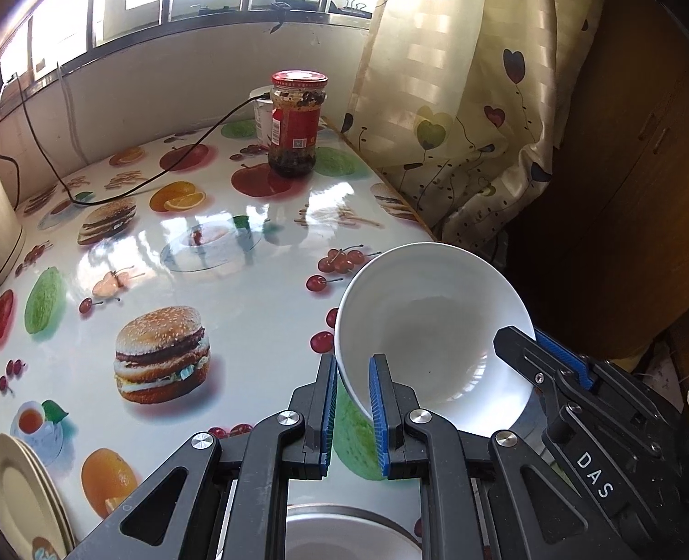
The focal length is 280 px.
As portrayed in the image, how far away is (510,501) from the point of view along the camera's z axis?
4.0cm

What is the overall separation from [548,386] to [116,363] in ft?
0.973

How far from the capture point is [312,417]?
0.079 metres

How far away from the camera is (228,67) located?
13.96 inches

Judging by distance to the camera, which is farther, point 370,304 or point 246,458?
point 370,304

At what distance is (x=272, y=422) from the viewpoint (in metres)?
0.075

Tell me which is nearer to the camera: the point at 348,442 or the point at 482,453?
the point at 482,453

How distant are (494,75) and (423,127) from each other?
0.652 ft

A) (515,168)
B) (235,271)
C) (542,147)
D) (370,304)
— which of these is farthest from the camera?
(515,168)

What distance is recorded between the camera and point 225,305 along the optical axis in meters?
0.226

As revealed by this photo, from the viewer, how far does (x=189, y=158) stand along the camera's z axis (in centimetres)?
35.4

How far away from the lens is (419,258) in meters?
0.150

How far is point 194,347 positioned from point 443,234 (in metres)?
0.450

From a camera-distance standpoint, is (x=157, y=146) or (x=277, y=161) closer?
(x=277, y=161)

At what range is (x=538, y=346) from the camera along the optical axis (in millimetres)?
115

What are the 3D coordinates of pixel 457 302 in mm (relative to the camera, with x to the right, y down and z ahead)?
(67, 13, 156)

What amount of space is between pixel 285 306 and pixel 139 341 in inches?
5.40

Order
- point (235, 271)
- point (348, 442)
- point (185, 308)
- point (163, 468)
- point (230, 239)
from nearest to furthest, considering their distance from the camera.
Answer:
1. point (163, 468)
2. point (348, 442)
3. point (185, 308)
4. point (235, 271)
5. point (230, 239)

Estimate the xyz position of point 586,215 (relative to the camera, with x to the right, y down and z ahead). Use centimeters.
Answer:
(69.7, -19.6, 57.2)

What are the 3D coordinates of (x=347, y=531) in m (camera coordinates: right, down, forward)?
(0.001, 0.115, 0.091)

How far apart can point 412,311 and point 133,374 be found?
21.9 centimetres

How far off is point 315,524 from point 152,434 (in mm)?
143

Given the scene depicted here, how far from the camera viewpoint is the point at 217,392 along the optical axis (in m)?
0.182
